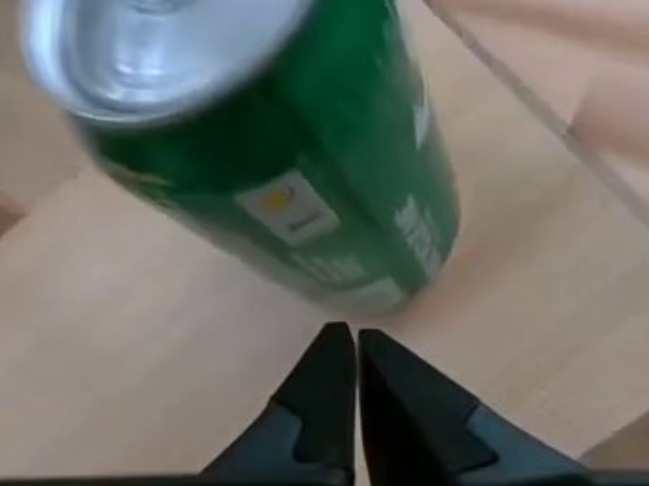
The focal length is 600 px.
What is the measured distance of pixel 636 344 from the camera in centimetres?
16.9

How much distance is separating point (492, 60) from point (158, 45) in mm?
203

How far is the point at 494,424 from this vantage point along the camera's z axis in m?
0.069

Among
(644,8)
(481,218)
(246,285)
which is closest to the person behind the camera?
(481,218)

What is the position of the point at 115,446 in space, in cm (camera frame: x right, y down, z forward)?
(-7.5, 7.3, 21.2)

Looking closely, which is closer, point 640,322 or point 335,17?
point 335,17

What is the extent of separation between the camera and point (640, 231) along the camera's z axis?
0.178 meters

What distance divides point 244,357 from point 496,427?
0.147 metres

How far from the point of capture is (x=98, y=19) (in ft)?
0.313

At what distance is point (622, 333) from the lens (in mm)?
171

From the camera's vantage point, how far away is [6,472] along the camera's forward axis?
0.737ft

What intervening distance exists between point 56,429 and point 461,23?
0.240 meters

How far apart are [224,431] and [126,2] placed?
14.7 centimetres

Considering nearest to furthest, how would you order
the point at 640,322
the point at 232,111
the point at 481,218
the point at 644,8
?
the point at 232,111, the point at 640,322, the point at 481,218, the point at 644,8

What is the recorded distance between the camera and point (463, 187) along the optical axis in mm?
200

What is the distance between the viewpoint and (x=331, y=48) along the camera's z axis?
88 millimetres

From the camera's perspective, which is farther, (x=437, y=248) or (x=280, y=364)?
(x=280, y=364)

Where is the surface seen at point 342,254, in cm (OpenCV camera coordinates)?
(0.4, 0.2, 13.0)

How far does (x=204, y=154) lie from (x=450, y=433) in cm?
5.3

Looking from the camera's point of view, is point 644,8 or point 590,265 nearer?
point 590,265

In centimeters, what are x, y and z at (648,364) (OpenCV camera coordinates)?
(8.9, 3.4, 16.7)

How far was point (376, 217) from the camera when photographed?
0.411ft

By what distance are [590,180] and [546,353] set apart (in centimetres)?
5.6
